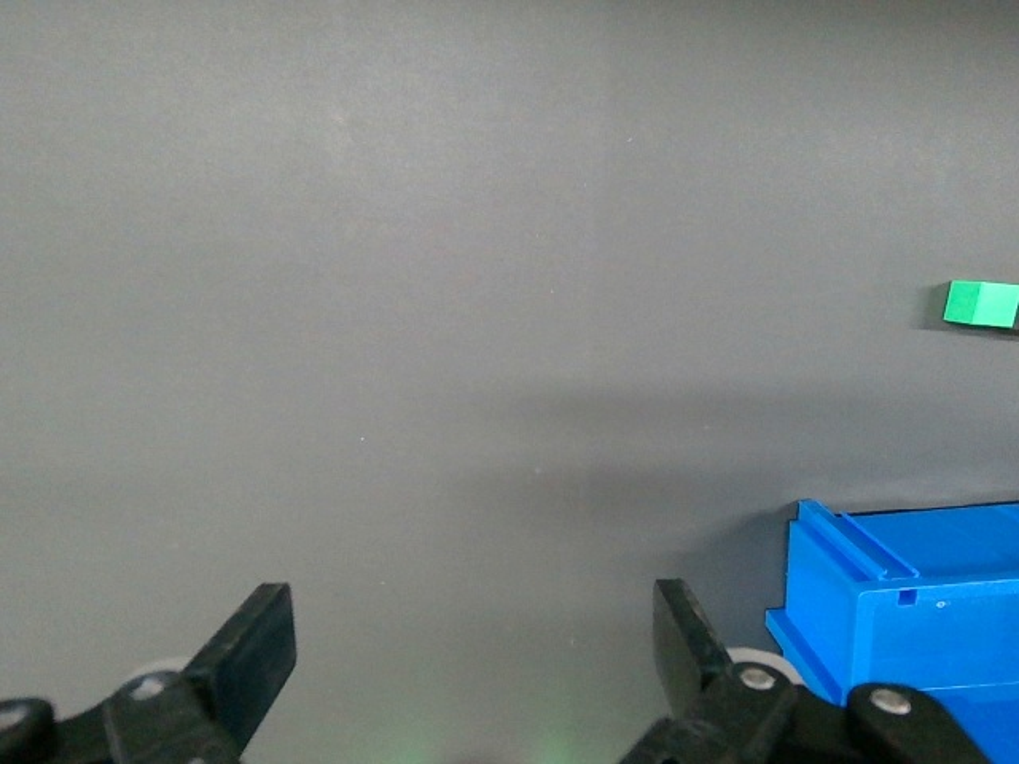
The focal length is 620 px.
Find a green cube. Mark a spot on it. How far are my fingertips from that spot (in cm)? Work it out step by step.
Where the fingertips would meet: at (475, 622), depth ≈ 16.4 cm
Green cube: at (981, 304), depth ≈ 50.5 cm
Ahead = object depth − fingertip depth = 50.5 − 16.4 = 34.1 cm
Right of the fingertips ≈ 39.6 cm
Down from the fingertips ≈ -13.2 cm
Distance = √(ahead² + right² + down²) = √(34.1² + 39.6² + (-13.2)²) = 53.9 cm
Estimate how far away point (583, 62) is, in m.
0.480
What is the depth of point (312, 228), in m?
0.505
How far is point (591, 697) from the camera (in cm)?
62.6
